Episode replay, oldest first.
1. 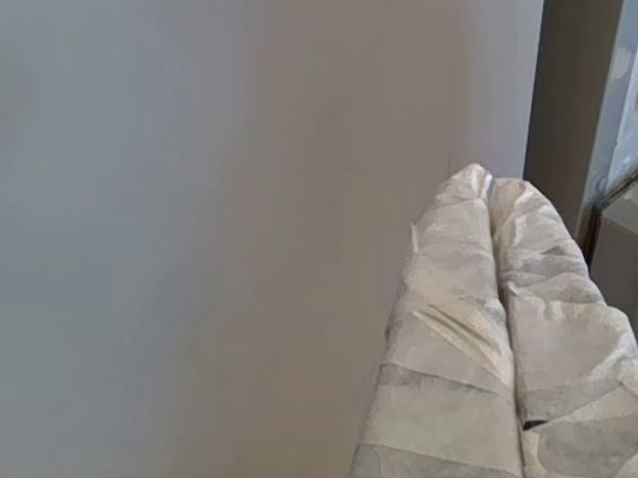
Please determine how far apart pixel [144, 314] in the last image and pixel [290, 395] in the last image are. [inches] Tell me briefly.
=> Looks like 5.2in.
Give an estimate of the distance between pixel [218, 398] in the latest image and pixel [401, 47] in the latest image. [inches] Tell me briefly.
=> It comes to 7.6in.
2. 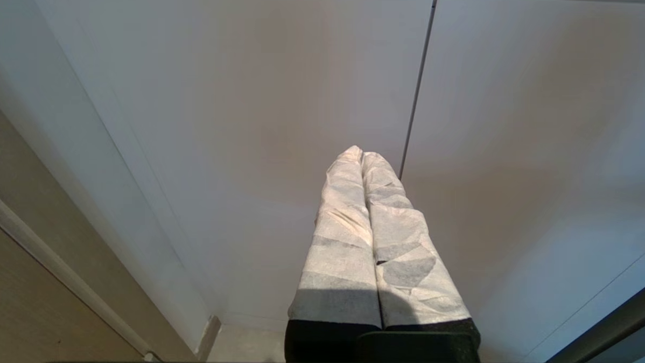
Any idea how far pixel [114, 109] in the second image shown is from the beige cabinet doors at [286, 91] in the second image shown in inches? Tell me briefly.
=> Straight line: 12.0in.
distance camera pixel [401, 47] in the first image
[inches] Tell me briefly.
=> Pixel [401, 47] in the first image sits about 13.6in away.
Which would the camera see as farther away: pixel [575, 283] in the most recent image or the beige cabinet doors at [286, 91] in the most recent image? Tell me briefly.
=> Pixel [575, 283] in the most recent image is deeper.
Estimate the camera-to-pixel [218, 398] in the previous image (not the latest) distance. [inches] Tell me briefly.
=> Depth: 15.6in.
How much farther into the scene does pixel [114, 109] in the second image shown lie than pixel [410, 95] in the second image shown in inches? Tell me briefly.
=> About 4.2in further away.
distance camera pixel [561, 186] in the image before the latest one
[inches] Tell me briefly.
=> About 20.5in from the camera.
